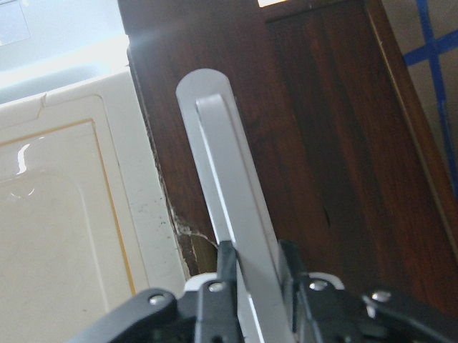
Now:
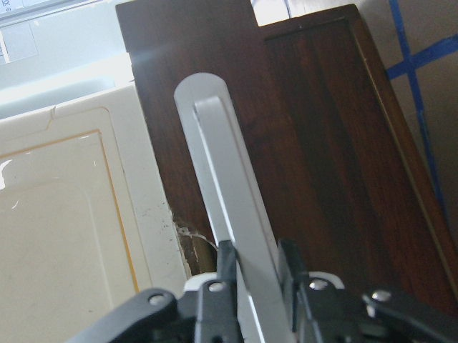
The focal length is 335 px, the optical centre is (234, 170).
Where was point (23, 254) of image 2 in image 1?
[15, 250]
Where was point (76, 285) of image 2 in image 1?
[70, 283]
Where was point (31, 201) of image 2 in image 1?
[21, 194]
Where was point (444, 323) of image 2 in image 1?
on the gripper
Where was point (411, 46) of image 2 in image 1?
[435, 28]
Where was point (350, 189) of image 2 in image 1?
[361, 185]
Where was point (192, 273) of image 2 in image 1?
[191, 273]
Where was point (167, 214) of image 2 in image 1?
[164, 210]
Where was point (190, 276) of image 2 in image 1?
[189, 276]
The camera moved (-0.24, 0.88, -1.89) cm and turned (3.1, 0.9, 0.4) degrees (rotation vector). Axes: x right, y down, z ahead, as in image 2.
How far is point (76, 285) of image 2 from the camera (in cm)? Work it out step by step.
Match in image 1: (70, 283)
Lens distortion: small
With the camera's turn undone = (70, 283) rotated by (-3.1, -0.9, -0.4) degrees = (61, 306)
Parallax in y = 306 - 285 = 21 px
Pixels from centre = 306 - 170 = 136 px
Depth = (focal length * move down - pixels from centre * move ahead) / parallax = (335 * 0.88 - 136 * (-1.89)) / 21 = (294.8 - (-257.04)) / 21 = 551.84 / 21 = 26.3 cm
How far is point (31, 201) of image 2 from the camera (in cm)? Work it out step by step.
Match in image 1: (21, 194)
Lens distortion: small
With the camera's turn undone = (21, 194) rotated by (-3.1, -0.9, -0.4) degrees = (13, 214)
Parallax in x = 13 - 31 = -18 px
Pixels from centre = 13 - 234 = -221 px
Depth = (focal length * move right - pixels from centre * move ahead) / parallax = (335 * (-0.24) - (-221) * (-1.89)) / (-18) = (-80.4 - 417.69) / (-18) = -498.09 / (-18) = 27.7 cm
